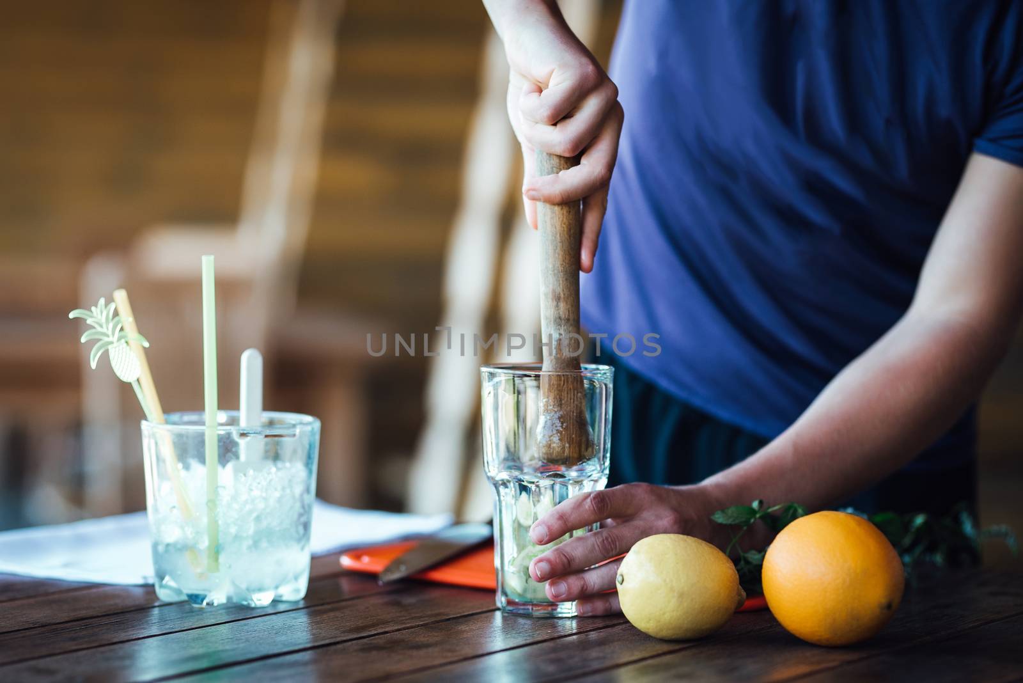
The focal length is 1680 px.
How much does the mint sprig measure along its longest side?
21.1 cm

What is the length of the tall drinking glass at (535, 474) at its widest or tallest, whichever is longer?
14.0 cm

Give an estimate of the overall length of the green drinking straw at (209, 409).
18.2 cm

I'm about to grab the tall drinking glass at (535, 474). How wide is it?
6.8 cm

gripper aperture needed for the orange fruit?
7.5 cm

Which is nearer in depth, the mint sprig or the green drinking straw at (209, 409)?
the green drinking straw

